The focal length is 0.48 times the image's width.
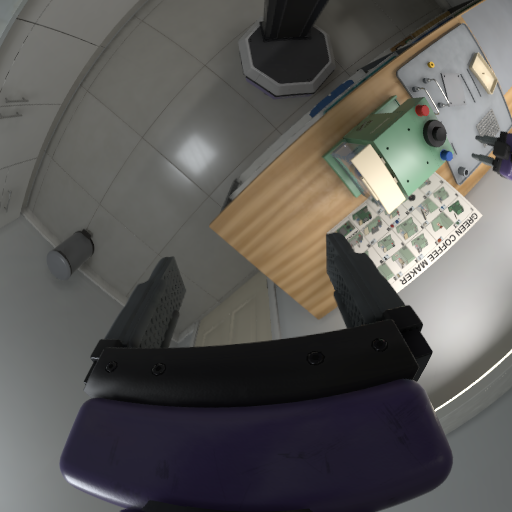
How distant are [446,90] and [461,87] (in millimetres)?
90

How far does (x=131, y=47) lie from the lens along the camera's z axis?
1017 mm

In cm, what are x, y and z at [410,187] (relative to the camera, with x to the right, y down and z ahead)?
(38.0, -16.9, 50.4)

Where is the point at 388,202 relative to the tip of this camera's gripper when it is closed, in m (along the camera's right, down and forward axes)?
(0.323, -0.134, 0.369)

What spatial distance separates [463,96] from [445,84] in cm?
9.9

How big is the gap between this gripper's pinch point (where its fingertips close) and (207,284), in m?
1.762

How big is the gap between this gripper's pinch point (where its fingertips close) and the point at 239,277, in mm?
1690

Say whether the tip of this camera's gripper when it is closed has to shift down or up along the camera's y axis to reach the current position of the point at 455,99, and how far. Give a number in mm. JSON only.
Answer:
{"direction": "up", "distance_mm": 556}

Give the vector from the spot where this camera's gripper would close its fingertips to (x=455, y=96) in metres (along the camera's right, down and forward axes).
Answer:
(0.705, -0.567, 0.370)

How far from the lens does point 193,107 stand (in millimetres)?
1258

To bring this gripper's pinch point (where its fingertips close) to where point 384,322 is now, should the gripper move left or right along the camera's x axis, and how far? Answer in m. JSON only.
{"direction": "right", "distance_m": 0.040}

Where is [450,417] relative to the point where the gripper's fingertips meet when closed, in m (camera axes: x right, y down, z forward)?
(0.343, 0.277, 0.110)

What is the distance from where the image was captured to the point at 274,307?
1.292m

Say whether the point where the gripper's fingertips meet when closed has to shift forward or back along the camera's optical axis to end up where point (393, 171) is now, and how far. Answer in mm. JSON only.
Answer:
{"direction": "forward", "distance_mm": 335}

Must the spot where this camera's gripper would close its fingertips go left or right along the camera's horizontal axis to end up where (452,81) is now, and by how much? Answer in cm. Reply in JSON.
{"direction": "right", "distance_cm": 68.9}

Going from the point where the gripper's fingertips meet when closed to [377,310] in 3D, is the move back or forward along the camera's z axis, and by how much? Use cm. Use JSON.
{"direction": "back", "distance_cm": 7.3}

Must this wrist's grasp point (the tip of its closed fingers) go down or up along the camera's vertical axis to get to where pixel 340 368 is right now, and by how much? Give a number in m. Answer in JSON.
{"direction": "down", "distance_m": 0.022}

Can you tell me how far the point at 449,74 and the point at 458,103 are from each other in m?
0.111

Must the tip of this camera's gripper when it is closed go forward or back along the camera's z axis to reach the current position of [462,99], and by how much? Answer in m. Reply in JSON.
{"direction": "forward", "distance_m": 0.370}

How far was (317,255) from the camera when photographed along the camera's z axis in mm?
837
